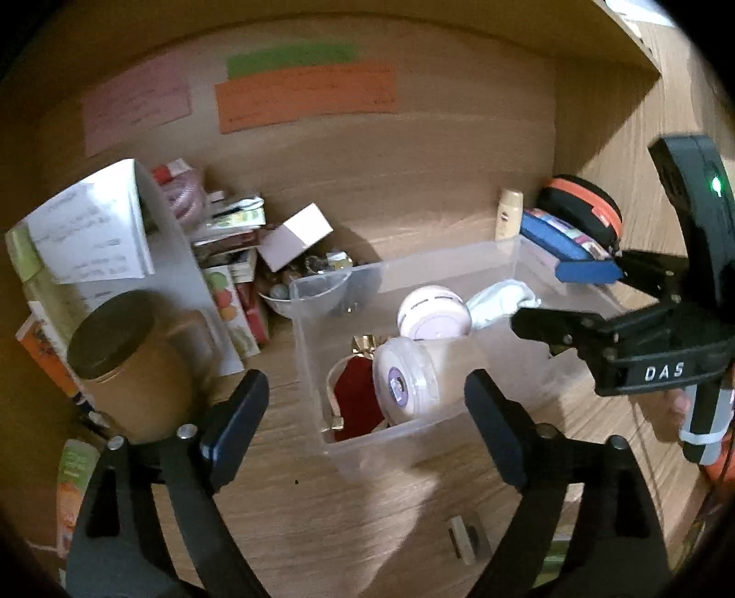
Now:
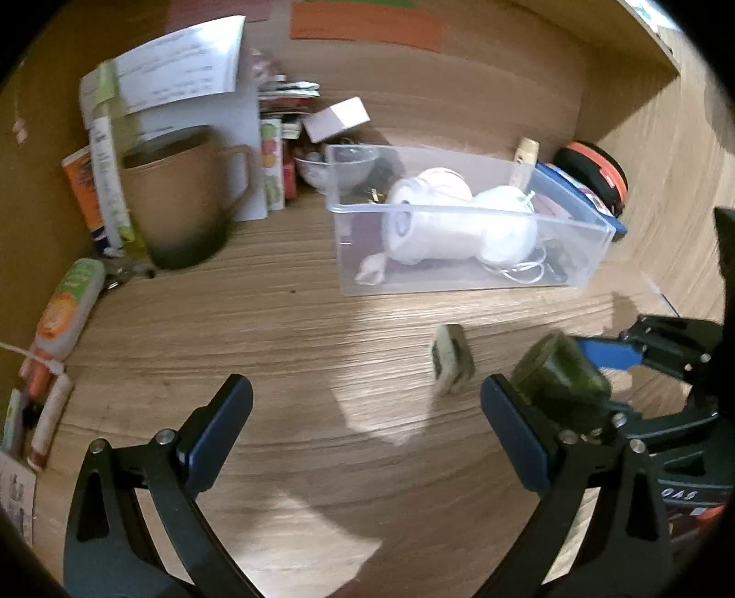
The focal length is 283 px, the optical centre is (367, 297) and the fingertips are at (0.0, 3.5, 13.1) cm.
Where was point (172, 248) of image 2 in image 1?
[158, 440]
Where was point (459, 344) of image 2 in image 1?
[476, 533]
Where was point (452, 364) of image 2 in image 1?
[471, 557]
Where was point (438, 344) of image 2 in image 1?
[455, 535]
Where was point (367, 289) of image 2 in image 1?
[373, 473]
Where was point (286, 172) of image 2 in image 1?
[251, 318]
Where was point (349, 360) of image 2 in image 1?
[370, 552]
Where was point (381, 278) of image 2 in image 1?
[386, 465]
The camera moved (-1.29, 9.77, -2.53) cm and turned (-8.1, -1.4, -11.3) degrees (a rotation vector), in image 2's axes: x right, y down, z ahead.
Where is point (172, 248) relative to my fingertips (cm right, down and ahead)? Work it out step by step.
In image 1: (158, 440)
Lens distortion: too large to triangulate
Depth by eye ≈ 19.7 cm
Right of the camera ≈ -16.6 cm
Down from the camera ≈ -4.2 cm
Offset = (right, down, depth) − fingertips = (-16.6, -4.2, 19.7) − (0.0, 3.5, 13.1) = (-16.6, -7.7, 6.6) cm
Is that point where the fingertips would close? no
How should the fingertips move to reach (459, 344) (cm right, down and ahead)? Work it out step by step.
In image 1: (476, 533)
Lens distortion: too large to triangulate
Depth by eye ≈ 14.8 cm
Right of the camera ≈ 5.1 cm
Down from the camera ≈ 2.6 cm
Offset = (right, down, depth) − fingertips = (5.1, 2.6, 14.8) − (0.0, 3.5, 13.1) = (5.1, -0.9, 1.7) cm
Is that point where the fingertips would close? no
